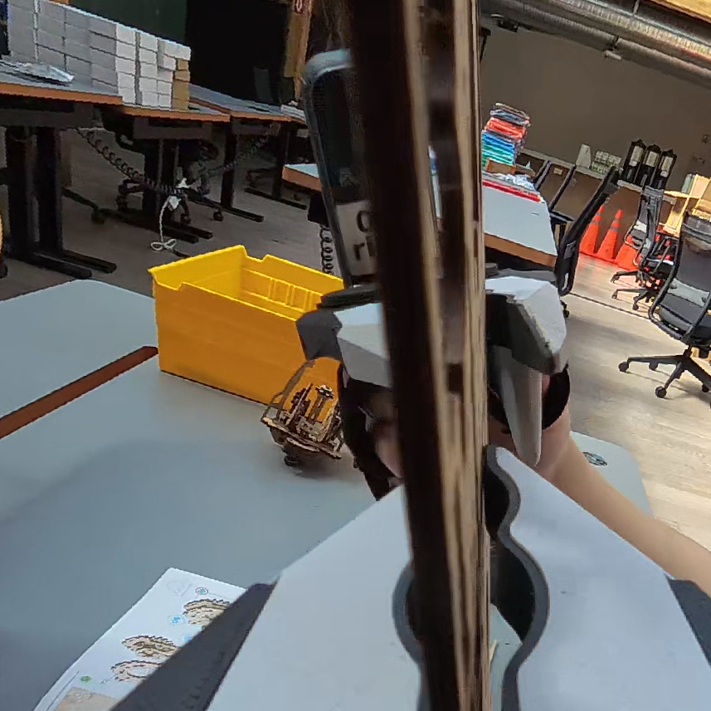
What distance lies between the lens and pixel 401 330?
5.6cm

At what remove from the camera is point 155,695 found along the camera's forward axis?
0.077 meters

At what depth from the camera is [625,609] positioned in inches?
3.14

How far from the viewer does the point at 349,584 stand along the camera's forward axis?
9.2 centimetres

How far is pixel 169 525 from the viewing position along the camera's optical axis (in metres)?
0.507

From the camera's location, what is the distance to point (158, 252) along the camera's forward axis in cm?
414.2

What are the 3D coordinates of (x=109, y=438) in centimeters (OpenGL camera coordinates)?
(-20.1, -7.9, -61.1)

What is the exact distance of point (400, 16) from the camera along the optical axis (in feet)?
0.165

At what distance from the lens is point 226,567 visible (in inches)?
18.54

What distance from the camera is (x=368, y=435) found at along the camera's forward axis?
248 mm
